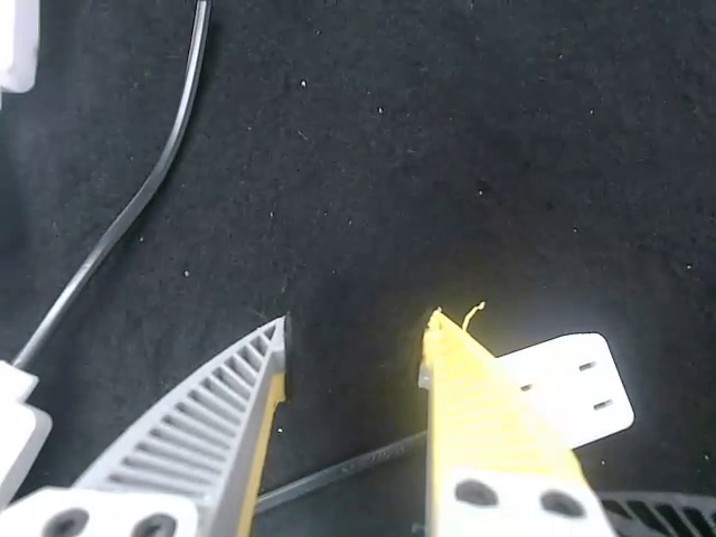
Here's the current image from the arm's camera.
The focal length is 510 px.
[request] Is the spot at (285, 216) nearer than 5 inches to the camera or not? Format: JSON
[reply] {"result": false}
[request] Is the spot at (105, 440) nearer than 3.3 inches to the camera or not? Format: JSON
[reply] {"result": false}
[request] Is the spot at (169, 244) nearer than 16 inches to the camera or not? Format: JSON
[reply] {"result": true}
